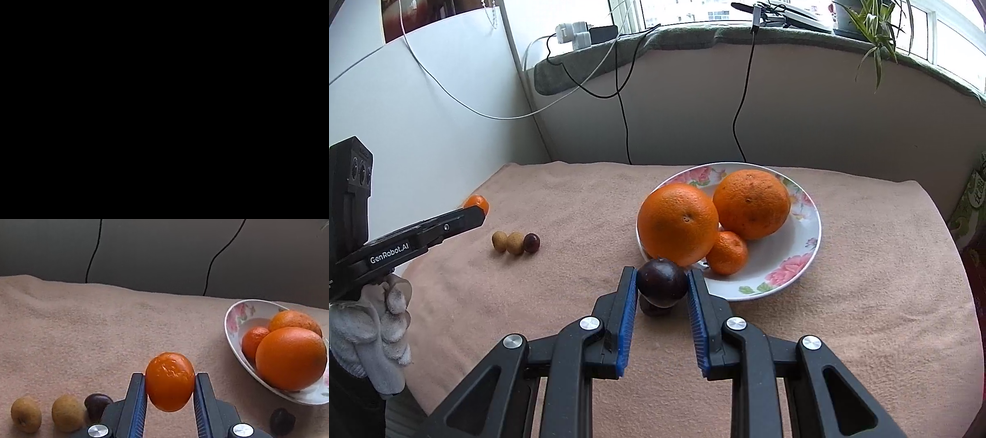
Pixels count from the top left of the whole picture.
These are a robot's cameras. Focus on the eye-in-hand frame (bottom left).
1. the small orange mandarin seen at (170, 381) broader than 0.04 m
No
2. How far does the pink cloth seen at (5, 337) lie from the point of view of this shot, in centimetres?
23.0 cm
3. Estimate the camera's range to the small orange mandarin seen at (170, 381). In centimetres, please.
11.0 cm
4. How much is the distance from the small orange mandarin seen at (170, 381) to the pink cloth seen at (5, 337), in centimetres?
20.8 cm
